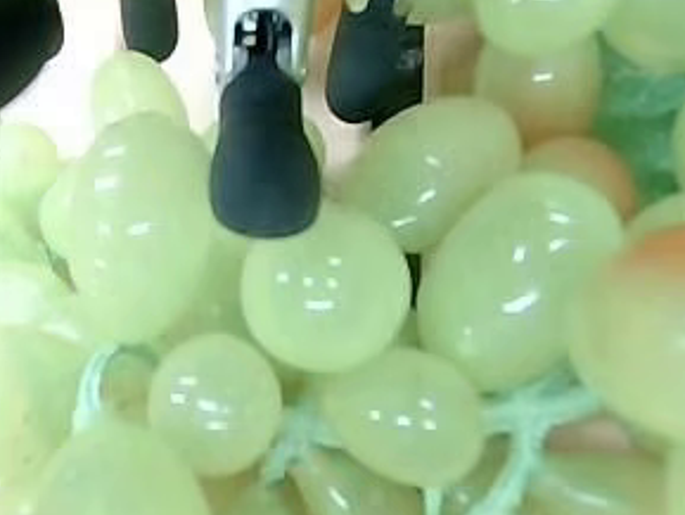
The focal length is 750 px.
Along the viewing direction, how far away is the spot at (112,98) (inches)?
Around 5.8 in.
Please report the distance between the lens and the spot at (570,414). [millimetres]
Around 114 mm.
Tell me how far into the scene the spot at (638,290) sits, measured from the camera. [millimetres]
Around 88 mm.
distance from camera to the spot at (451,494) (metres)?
Around 0.117 m.
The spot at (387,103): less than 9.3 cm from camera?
No.
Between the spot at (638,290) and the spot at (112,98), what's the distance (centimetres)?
Around 10.3 cm.
